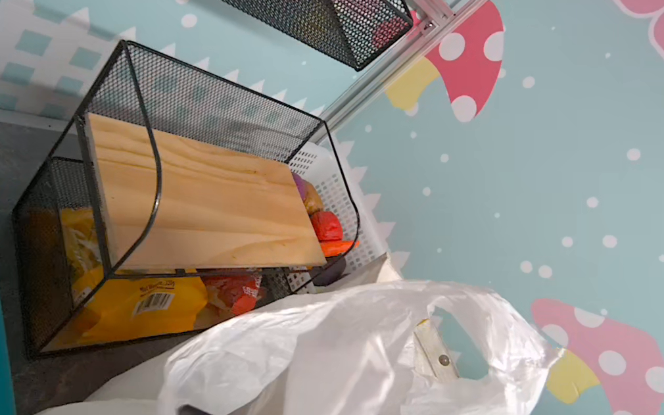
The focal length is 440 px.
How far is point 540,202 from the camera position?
0.71m

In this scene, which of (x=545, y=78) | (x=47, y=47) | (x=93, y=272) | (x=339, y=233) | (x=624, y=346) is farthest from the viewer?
(x=339, y=233)

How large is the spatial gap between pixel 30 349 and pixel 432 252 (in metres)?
0.62

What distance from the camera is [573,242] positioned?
68.8 cm

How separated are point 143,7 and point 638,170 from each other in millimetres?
699

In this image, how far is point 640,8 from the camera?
2.133 ft

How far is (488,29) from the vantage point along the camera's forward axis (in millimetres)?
766

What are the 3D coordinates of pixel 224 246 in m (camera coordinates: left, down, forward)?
(0.111, 0.036, 0.449)

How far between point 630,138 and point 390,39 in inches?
15.94

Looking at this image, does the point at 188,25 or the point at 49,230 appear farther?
the point at 188,25

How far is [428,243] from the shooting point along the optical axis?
0.81 m

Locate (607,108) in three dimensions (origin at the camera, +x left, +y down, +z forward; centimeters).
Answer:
(-40.6, -13.8, 66.9)

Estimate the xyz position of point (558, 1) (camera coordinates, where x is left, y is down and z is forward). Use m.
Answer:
(-0.357, -0.306, 0.709)

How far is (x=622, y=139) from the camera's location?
2.159 feet

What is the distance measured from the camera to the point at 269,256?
0.50 m

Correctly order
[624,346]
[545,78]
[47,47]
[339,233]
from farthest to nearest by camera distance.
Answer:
[339,233]
[545,78]
[624,346]
[47,47]

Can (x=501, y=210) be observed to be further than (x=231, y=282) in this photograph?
Yes

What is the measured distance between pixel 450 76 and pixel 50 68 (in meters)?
0.63

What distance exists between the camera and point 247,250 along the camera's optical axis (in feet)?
1.55

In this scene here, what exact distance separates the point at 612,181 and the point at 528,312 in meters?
0.22

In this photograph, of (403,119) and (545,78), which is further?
(403,119)

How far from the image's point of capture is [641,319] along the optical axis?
64.0 cm

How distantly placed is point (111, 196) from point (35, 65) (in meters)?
0.27
